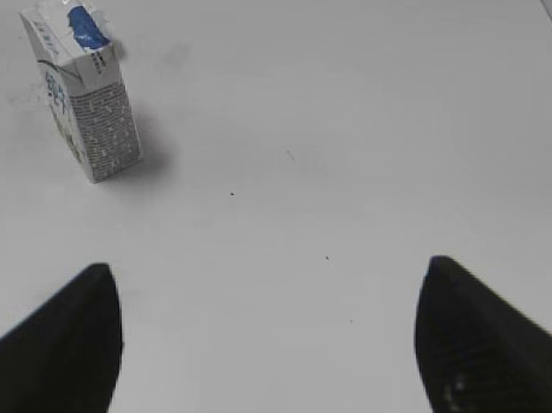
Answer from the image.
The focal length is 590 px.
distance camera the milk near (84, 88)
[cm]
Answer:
Roughly 34.0 cm.
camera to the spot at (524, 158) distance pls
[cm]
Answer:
Roughly 42.1 cm.
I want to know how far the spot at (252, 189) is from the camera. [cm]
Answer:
Roughly 40.1 cm.
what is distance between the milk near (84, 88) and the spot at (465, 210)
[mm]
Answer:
Roughly 252 mm.
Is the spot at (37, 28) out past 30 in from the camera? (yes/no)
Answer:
No.
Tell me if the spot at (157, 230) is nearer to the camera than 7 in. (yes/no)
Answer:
No.
